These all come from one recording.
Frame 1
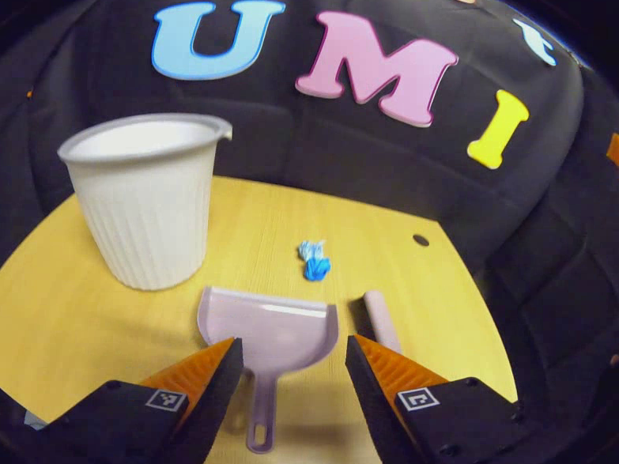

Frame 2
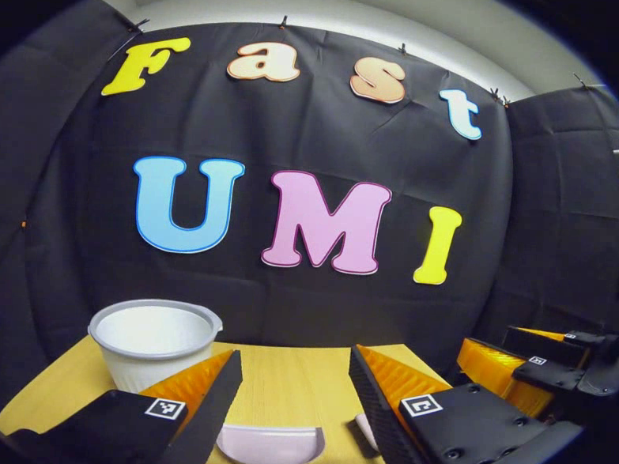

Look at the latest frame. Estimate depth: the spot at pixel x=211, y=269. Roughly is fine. 44cm.
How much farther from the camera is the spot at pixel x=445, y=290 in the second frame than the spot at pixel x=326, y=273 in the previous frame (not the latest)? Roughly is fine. 10cm.
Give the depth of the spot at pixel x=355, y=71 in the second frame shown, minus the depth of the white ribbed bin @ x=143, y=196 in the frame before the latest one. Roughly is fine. 25cm.
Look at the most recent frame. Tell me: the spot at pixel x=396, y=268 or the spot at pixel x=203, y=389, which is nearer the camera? The spot at pixel x=203, y=389.
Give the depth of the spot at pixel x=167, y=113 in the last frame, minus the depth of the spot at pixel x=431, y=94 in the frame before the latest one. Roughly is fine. -8cm.
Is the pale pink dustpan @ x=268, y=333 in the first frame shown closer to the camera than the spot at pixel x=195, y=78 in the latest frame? Yes.
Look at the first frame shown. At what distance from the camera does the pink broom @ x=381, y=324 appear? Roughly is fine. 33cm.
